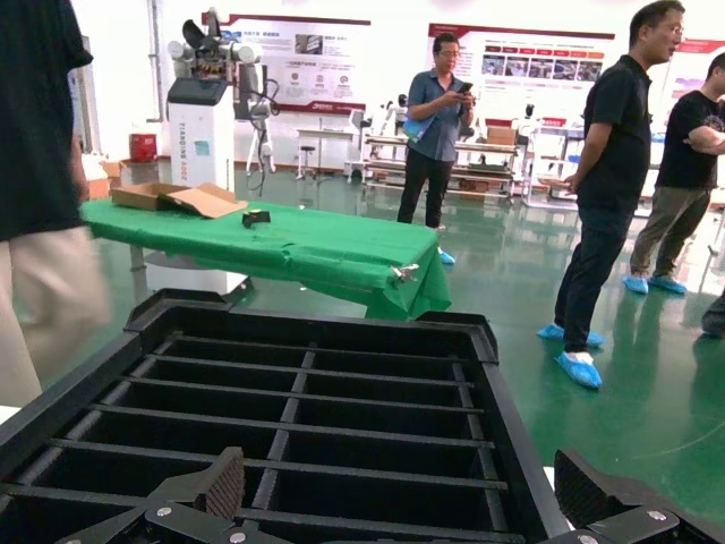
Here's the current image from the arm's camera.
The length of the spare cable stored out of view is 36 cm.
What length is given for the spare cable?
The length given for the spare cable is 36 cm.
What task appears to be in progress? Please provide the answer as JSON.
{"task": "unclear", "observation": "gripper fingers are positioned near a black crate-like object, and no object is visibly held"}
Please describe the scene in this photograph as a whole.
The photograph shows a bright indoor hall with a glossy green floor, where several people in dark tops are standing and some wear blue shoe covers. A black crate-like frame with bars across it occupies the foreground, with dark gripper fingers at the lower edge. Behind it are a table draped in green, a white robot, and large posters on the wall.
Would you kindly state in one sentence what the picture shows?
The picture shows a black, barred, crate-like object in front of a green-covered table, with people and a white robot in a hall beyond.
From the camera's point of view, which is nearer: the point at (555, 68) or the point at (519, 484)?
The point at (519, 484).
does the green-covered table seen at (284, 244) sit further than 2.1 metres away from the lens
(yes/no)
No.
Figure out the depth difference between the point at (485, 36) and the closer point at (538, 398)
4.05 metres.
